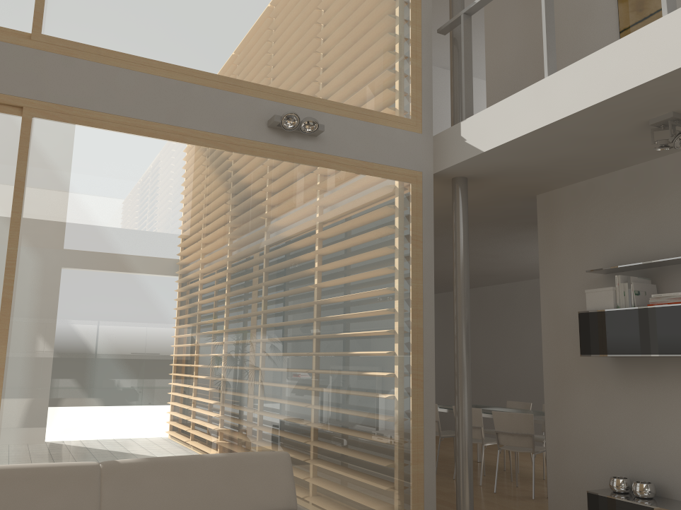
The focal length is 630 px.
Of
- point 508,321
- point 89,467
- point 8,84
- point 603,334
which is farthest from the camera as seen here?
point 508,321

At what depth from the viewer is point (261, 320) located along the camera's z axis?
13.0 ft

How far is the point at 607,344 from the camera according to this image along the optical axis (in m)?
4.17

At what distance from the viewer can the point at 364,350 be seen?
4.26m

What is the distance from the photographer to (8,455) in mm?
3217

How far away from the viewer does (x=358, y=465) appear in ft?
13.5

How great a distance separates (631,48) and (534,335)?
300 inches

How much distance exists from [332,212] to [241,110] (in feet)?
2.96

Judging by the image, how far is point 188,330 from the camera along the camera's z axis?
373cm

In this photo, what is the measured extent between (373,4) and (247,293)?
2420 millimetres

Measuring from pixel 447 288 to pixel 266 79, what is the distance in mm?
8299

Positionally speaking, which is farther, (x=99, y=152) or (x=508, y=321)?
(x=508, y=321)

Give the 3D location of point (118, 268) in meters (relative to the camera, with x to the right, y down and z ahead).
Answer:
(-1.27, 0.08, 3.59)

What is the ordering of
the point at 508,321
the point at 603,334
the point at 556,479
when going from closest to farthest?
1. the point at 603,334
2. the point at 556,479
3. the point at 508,321

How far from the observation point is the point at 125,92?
3754mm

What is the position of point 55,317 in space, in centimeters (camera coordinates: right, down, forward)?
(-154, 34, 341)

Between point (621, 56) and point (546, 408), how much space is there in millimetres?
2825

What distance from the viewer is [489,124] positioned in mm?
4216

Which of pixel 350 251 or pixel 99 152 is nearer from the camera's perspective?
pixel 99 152

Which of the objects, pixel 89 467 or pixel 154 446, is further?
pixel 154 446

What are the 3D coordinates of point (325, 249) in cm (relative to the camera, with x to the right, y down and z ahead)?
(-10, -4, 423)

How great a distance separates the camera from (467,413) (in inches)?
177

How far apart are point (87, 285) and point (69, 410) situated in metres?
0.68
